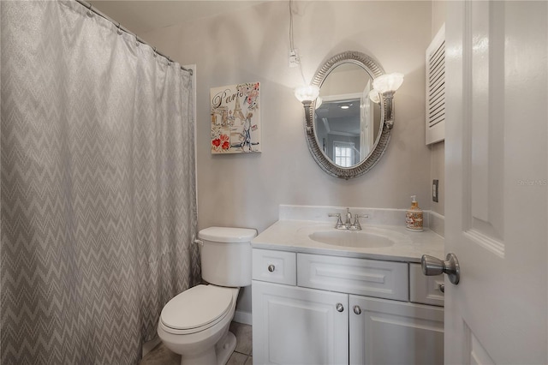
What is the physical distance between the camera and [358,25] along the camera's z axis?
1357 mm

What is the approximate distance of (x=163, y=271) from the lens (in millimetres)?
1433

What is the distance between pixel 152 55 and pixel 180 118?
0.41 m

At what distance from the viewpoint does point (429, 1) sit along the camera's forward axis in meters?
1.26

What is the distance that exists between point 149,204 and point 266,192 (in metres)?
0.77

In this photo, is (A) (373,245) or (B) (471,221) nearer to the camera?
(B) (471,221)

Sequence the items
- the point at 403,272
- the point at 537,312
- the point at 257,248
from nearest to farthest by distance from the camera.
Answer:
the point at 537,312
the point at 403,272
the point at 257,248

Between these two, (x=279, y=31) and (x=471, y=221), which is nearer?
(x=471, y=221)

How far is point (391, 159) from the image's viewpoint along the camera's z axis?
1.33 m

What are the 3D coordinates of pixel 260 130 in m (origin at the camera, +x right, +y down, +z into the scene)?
(-0.10, -0.38, 1.55)

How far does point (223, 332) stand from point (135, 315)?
0.53m

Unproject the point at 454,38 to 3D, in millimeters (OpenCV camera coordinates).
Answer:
(430, -344, 506)

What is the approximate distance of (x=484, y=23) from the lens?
393 mm

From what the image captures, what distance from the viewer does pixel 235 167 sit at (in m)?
1.64

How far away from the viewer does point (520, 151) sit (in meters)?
0.30

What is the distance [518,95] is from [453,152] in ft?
0.73

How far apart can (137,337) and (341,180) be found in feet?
5.12

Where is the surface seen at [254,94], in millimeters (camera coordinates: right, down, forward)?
(-141, -642, 1550)

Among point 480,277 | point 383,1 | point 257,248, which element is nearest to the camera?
point 480,277

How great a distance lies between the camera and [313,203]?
4.84 feet

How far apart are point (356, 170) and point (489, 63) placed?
1.02 meters

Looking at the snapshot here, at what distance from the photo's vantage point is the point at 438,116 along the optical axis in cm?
108

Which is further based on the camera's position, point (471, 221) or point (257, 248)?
point (257, 248)
